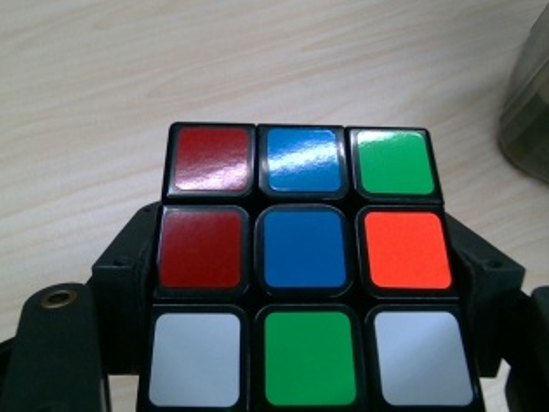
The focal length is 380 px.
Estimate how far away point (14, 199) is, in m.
0.20
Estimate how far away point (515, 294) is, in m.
0.07
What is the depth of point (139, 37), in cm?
24.5
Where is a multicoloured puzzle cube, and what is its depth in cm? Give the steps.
Pixel: (308, 265)
Edge pixels: (155, 269), (452, 269)
Size in the image = 452 - 155 = 297 px
Actual size ≈ 4.9 cm
Distance from the camera = focal length × actual size / size in the image = 380 × 4.9 / 297 = 6.3 cm
